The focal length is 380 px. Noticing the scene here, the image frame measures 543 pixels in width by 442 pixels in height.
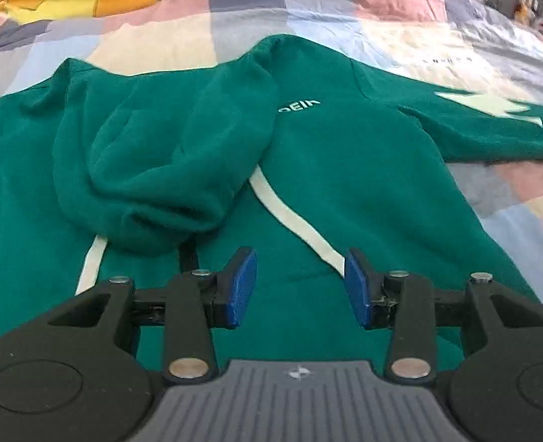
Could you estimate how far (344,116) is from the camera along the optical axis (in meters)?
0.387

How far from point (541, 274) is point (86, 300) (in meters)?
0.356

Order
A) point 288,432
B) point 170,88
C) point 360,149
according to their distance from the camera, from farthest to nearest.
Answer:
point 170,88
point 360,149
point 288,432

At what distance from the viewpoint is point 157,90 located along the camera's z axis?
1.367 feet

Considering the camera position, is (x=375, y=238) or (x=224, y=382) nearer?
(x=224, y=382)

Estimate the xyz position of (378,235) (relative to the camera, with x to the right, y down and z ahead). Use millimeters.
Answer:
(83, 12, 289)

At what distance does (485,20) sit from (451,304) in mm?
1045

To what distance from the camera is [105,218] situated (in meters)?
0.281

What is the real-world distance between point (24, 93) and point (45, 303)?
359 millimetres

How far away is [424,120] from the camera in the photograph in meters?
0.407

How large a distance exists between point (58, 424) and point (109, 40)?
29.06 inches

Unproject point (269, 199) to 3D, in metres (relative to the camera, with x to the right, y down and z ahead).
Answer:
(-0.001, -0.017, 0.305)

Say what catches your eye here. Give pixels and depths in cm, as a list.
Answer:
- patchwork quilt (528,215): 34.7 cm

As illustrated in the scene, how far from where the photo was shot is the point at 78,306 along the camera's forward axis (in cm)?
8.7

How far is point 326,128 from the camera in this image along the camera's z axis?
1.213ft

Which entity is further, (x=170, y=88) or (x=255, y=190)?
(x=170, y=88)

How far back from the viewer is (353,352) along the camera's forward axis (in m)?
0.223

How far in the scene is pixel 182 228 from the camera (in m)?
0.277
